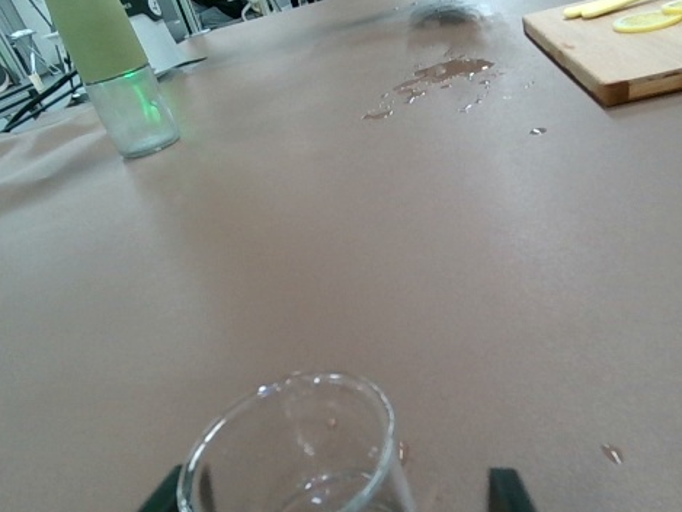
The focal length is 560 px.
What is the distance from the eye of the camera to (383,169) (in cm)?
40.6

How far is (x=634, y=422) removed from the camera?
0.537 feet

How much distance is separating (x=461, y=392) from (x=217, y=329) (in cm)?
13.3

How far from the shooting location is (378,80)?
2.123 ft

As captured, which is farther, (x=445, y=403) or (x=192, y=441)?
(x=192, y=441)

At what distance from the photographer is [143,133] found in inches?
24.87

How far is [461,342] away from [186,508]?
0.402 feet

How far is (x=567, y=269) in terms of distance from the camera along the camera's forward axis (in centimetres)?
24.1

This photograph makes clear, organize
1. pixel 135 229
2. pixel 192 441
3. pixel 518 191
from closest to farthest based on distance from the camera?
pixel 192 441
pixel 518 191
pixel 135 229

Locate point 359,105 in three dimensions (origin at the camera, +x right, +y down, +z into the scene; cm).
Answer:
(2.0, -15.1, 57.5)

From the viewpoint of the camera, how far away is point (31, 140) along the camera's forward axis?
35.65 inches

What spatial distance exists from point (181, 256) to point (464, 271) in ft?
0.632

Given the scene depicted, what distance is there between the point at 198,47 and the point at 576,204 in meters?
1.345

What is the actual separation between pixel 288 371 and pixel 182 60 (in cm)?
107.4

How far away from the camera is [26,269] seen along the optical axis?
1.407 feet

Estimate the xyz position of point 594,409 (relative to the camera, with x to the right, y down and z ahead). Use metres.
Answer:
(0.081, 0.049, 0.173)

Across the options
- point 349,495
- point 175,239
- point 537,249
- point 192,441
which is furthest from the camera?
point 175,239

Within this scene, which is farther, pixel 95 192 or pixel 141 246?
pixel 95 192

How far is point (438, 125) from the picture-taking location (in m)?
0.455

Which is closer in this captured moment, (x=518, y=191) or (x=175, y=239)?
(x=518, y=191)

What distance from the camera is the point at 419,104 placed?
0.523 meters

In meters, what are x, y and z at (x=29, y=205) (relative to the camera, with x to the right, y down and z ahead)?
(-0.306, -0.049, 0.582)

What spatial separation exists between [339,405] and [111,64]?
53.1 cm
